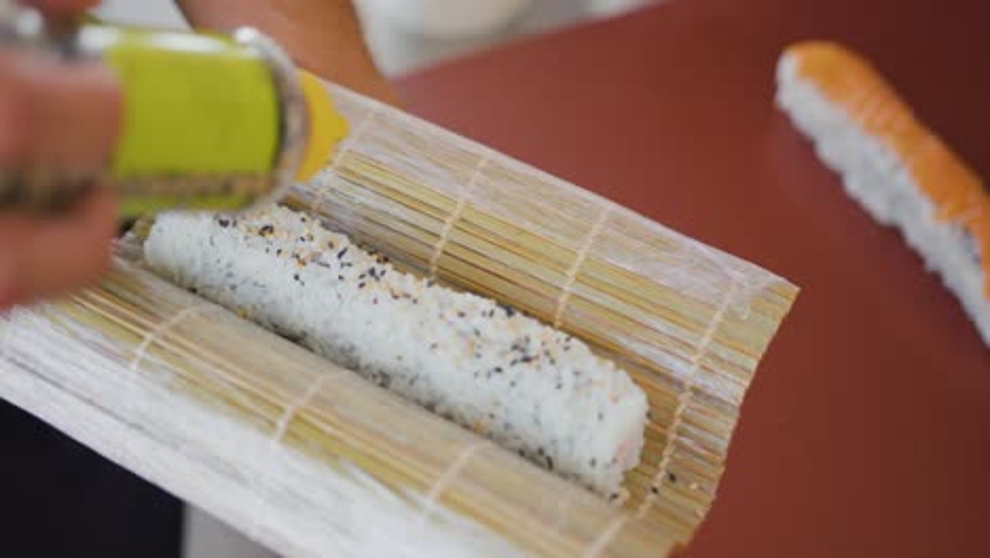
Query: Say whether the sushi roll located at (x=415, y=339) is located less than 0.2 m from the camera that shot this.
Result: no
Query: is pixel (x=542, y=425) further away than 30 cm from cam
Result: yes
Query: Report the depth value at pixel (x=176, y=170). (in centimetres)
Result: 44.9 cm
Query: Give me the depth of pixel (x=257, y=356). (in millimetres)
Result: 544 mm
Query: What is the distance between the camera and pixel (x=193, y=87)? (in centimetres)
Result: 44.7 cm
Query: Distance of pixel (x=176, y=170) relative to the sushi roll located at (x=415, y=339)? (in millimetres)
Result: 136 mm
